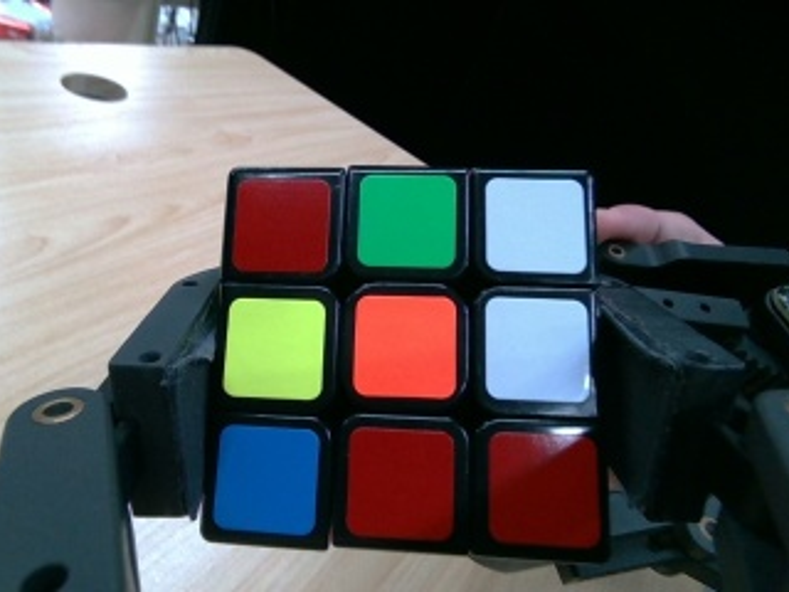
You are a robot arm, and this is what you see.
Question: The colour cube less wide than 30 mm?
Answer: No.

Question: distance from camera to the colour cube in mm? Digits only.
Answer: 85

